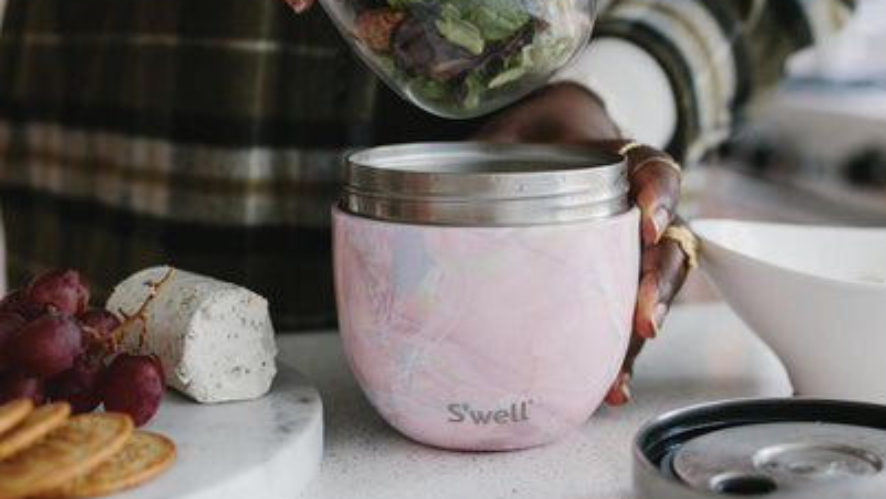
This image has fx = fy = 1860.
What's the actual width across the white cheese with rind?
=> The white cheese with rind is roughly 1.7 inches across.
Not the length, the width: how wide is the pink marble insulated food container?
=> For the pink marble insulated food container, the width is 4.2 inches.
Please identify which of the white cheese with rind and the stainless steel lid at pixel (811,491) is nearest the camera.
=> Of the white cheese with rind and the stainless steel lid at pixel (811,491), nearest the camera position is the stainless steel lid.
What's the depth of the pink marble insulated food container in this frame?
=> The estimated depth of the pink marble insulated food container from the camera is 25.3 inches.
